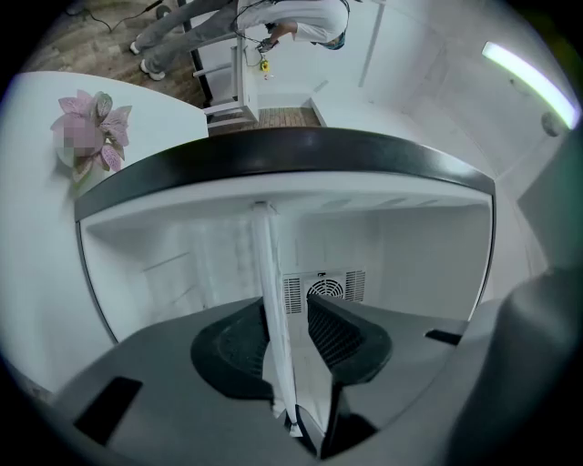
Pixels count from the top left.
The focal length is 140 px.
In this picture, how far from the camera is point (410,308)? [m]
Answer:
approx. 0.181 m
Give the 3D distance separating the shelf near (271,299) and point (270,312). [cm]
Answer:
approx. 0.8 cm
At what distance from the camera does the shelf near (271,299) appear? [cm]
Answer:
approx. 6.9 cm
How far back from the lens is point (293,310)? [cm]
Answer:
approx. 27.5 cm
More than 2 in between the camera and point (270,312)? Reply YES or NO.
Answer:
YES
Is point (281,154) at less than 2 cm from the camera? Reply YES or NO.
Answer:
NO
